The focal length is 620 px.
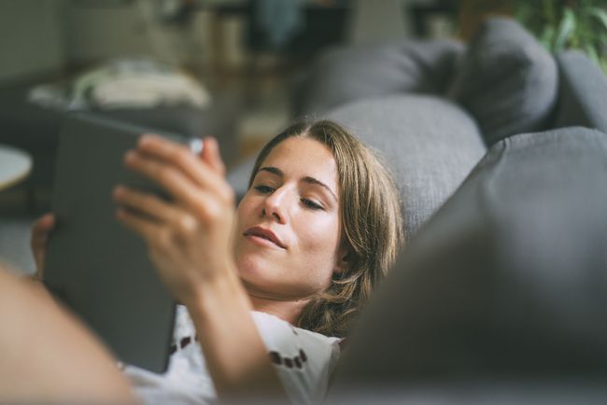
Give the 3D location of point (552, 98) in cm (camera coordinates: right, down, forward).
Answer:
(55, -23, 136)

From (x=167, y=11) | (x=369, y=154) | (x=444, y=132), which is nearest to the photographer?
(x=369, y=154)

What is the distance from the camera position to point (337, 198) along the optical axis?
96 centimetres

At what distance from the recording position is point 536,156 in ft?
2.05

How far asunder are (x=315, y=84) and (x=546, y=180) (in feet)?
5.99

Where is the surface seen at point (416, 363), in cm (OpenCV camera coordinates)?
(8, 12, 46)

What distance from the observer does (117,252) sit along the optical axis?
656 millimetres

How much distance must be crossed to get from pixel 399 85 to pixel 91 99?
1.86m

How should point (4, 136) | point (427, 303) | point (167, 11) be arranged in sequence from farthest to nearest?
1. point (167, 11)
2. point (4, 136)
3. point (427, 303)

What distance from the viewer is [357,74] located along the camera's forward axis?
2.19 m

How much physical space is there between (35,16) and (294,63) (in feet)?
9.05

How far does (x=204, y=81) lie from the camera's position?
7074mm

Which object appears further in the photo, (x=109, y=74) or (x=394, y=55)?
(x=109, y=74)

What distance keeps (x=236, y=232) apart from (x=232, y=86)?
241 inches

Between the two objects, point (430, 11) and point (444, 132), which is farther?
point (430, 11)

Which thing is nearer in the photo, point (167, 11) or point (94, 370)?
point (94, 370)

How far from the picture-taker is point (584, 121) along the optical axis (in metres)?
1.03

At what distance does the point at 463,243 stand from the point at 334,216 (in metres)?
0.48

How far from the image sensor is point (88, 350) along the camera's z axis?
19.8 inches

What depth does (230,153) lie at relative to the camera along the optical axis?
3.27 metres

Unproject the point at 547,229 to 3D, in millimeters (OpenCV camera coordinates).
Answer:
(193, 21, 488)

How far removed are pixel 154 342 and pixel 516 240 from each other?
1.20ft

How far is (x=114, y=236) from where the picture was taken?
66cm
